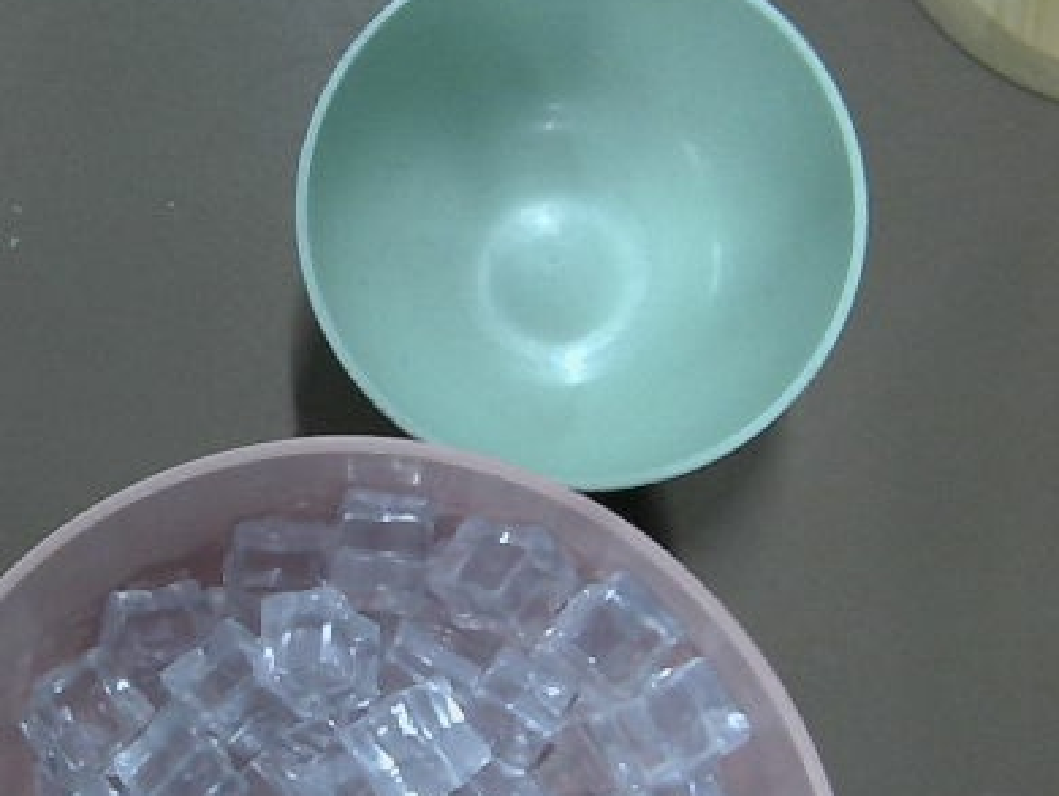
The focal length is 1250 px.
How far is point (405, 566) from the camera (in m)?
0.288
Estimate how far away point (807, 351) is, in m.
0.298
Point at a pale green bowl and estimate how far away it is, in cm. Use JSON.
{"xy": [582, 215], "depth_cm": 35.1}
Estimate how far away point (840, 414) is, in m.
0.351
